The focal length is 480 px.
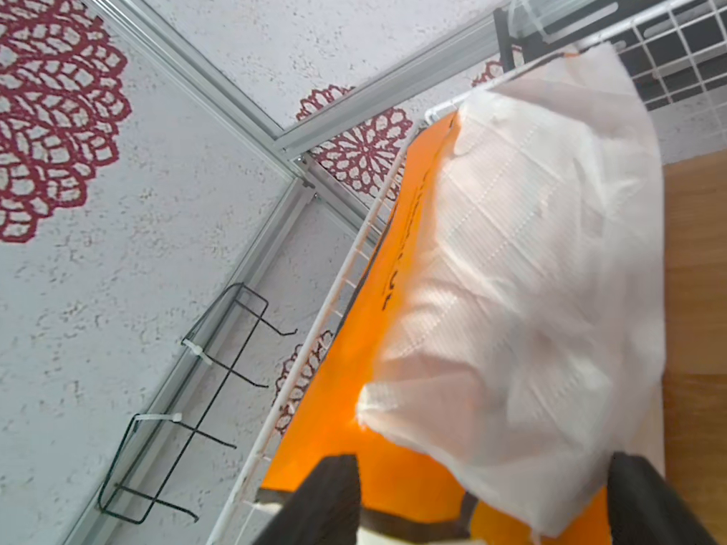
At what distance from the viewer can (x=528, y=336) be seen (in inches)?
4.40

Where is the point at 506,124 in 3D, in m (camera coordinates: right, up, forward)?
(0.047, 0.045, 0.148)

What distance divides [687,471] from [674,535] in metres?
0.083

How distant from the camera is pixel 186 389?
0.631 m

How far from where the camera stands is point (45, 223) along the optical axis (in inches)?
23.45

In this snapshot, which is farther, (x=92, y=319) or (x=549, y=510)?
(x=92, y=319)

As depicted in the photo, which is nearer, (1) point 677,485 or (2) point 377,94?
(1) point 677,485

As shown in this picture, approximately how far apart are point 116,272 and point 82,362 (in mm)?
92

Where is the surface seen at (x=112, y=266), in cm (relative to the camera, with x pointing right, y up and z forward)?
(-26.9, 1.2, 62.8)

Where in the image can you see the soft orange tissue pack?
(336, 385)

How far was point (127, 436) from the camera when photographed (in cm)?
61.1

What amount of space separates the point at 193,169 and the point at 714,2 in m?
0.617

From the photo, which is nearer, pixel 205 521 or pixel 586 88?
pixel 586 88

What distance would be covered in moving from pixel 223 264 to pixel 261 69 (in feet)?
0.795

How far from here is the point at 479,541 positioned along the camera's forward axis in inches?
3.82

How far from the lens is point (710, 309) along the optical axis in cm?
14.6

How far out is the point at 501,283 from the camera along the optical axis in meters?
0.121

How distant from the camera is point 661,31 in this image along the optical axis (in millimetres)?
318
